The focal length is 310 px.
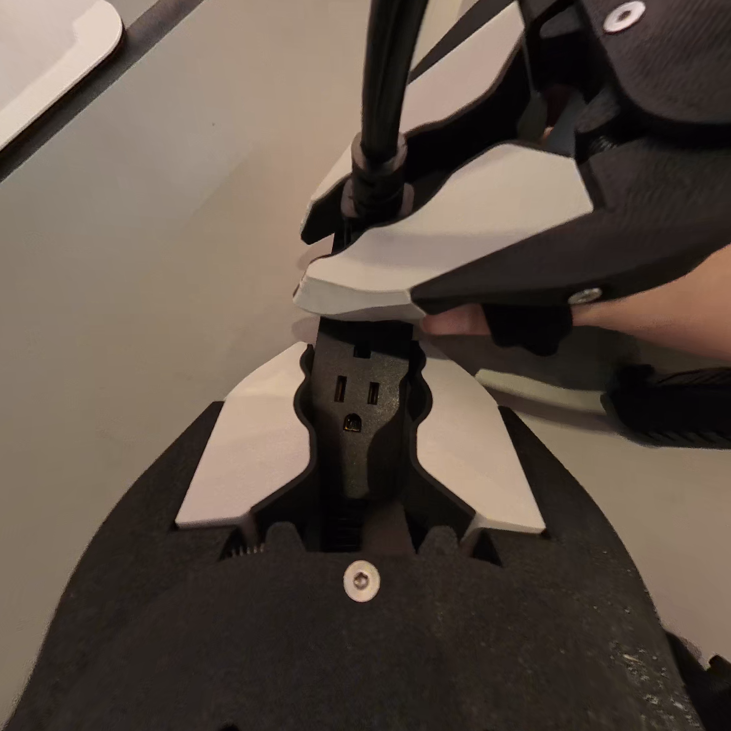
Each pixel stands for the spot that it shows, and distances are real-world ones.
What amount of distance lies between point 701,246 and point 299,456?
0.09 m

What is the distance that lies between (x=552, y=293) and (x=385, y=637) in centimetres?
6.8

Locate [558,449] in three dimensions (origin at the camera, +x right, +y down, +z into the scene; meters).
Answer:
(0.086, 0.037, 0.136)

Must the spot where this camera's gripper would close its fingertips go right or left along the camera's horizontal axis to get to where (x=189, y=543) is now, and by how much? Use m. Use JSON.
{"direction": "left", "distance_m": 0.032}

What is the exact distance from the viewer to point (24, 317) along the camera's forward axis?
0.15 m

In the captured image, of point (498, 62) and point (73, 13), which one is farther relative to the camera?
point (73, 13)

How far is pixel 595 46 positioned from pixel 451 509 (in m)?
0.10

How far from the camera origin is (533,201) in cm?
6.7

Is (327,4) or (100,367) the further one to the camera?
(327,4)

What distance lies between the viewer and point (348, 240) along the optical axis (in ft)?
0.36

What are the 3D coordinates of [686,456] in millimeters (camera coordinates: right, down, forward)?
(141, 40, 134)

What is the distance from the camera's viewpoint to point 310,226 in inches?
4.90

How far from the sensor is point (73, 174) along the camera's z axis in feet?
0.55

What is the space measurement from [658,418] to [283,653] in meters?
0.15

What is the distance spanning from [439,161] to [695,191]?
2.63 inches

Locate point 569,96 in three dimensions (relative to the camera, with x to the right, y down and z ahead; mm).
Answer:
(57, -76, 86)

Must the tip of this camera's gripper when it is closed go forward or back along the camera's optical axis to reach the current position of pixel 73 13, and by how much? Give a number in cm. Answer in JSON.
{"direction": "forward", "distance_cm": 4.3}

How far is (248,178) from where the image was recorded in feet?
0.55

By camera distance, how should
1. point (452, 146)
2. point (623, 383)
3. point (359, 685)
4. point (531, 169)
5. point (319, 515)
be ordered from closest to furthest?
point (359, 685) < point (531, 169) < point (452, 146) < point (319, 515) < point (623, 383)

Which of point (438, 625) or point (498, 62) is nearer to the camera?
point (438, 625)

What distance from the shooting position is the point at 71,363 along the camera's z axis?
0.483 ft

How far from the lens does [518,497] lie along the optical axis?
0.07 meters

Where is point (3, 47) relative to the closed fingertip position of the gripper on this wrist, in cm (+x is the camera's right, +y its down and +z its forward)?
(-21.4, -18.0, 3.8)

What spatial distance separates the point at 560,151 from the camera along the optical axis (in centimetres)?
6.6

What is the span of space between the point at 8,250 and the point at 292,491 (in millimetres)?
212

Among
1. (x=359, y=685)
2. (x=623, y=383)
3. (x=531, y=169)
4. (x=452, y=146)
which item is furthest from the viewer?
(x=623, y=383)

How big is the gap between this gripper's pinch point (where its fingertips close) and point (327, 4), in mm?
223
